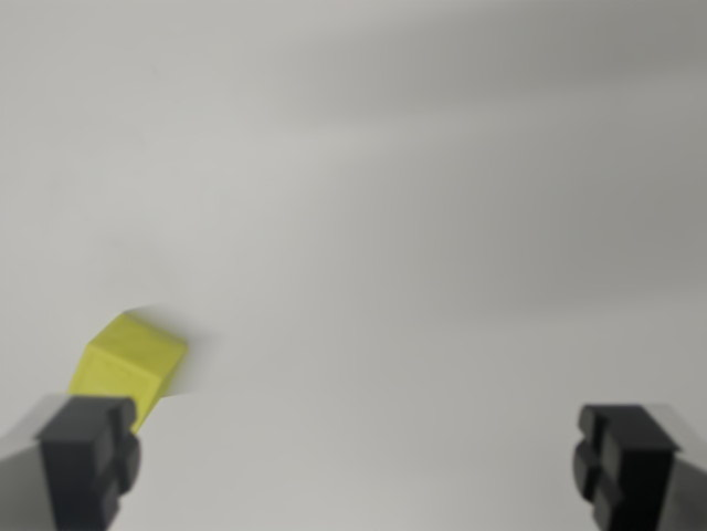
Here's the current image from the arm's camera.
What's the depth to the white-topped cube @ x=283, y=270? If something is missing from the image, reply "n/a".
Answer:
n/a
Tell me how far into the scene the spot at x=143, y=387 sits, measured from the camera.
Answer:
388 millimetres
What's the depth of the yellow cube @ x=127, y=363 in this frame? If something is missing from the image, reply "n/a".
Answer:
384 millimetres
